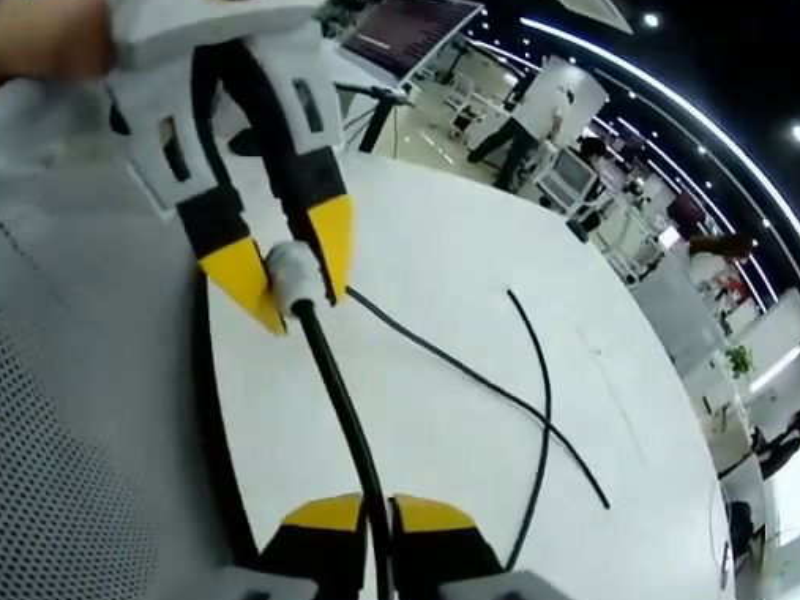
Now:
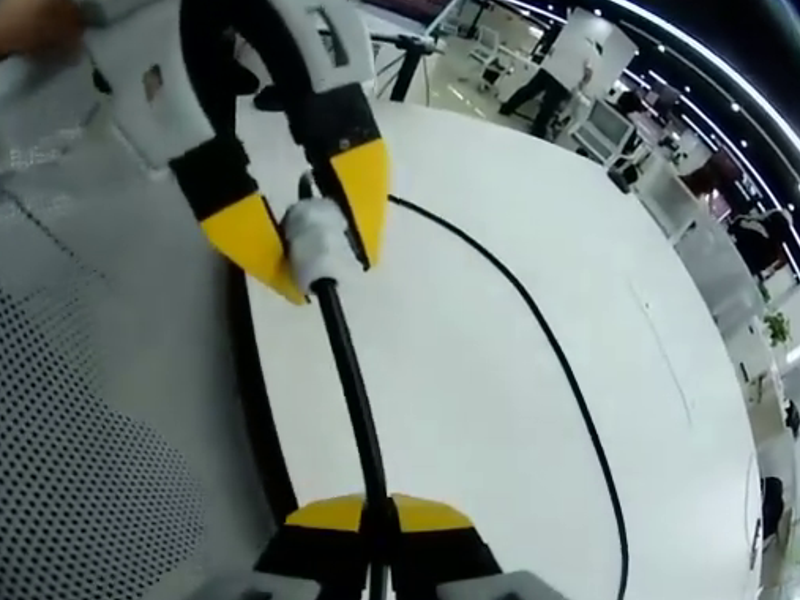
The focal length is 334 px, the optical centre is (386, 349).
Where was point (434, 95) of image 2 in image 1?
[405, 141]
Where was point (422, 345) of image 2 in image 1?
[371, 382]
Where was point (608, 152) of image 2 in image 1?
[571, 200]
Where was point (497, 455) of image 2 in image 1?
[444, 489]
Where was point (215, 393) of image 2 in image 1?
[172, 415]
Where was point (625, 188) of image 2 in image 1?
[584, 237]
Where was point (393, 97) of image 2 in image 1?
[362, 146]
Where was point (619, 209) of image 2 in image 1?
[577, 258]
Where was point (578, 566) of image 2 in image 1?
hidden
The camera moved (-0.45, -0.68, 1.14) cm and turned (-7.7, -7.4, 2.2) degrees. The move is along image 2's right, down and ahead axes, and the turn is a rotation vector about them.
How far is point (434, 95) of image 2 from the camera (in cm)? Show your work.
In image 1: (405, 141)
Lens distortion: too large to triangulate
Depth by eye ≈ 270.1 cm
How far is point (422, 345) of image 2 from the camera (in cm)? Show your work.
In image 1: (371, 382)
Lens distortion: small
With the camera's turn undone = (371, 382) rotated by (7.7, 7.4, -2.2) degrees = (415, 337)
Disparity in y = 337 - 345 = -8 px, too small to triangulate
Depth by eye ≈ 26.4 cm
